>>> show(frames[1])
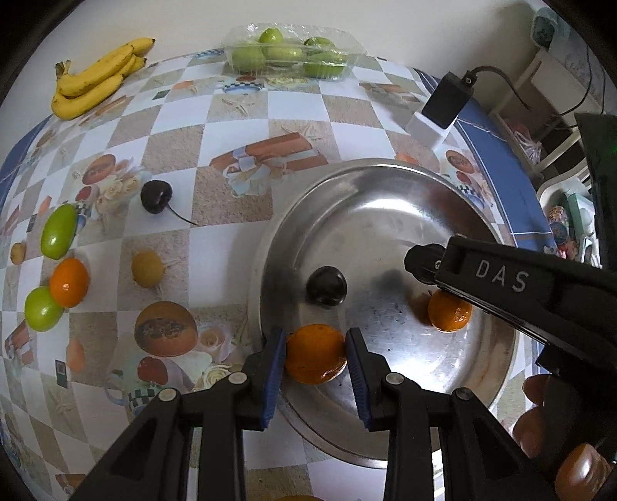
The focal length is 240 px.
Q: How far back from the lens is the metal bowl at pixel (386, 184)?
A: The metal bowl at pixel (386, 184) appears at a camera distance of 186 mm.
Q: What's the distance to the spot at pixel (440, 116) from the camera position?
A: The camera's distance to the spot at pixel (440, 116) comes out to 206 mm.
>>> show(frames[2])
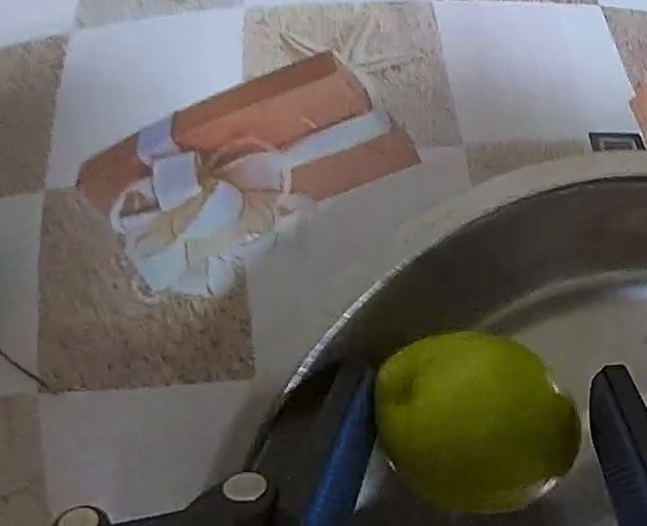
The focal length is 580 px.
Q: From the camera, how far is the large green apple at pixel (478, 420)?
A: From the viewpoint of this photo, the large green apple at pixel (478, 420) is 102 mm away.
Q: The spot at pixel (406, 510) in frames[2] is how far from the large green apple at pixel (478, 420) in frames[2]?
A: A string stretched from the large green apple at pixel (478, 420) in frames[2] to the spot at pixel (406, 510) in frames[2] would measure 50 mm.
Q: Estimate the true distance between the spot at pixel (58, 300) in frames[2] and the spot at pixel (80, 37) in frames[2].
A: The 3D distance between the spot at pixel (58, 300) in frames[2] and the spot at pixel (80, 37) in frames[2] comes to 96 mm.
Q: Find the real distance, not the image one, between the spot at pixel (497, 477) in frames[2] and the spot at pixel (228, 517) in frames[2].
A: The straight-line distance between the spot at pixel (497, 477) in frames[2] and the spot at pixel (228, 517) in frames[2] is 54 mm.
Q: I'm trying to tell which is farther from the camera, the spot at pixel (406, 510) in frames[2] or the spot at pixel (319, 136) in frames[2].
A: Out of the spot at pixel (406, 510) in frames[2] and the spot at pixel (319, 136) in frames[2], the one further from the camera is the spot at pixel (319, 136) in frames[2].
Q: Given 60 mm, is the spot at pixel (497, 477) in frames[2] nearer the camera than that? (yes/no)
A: No
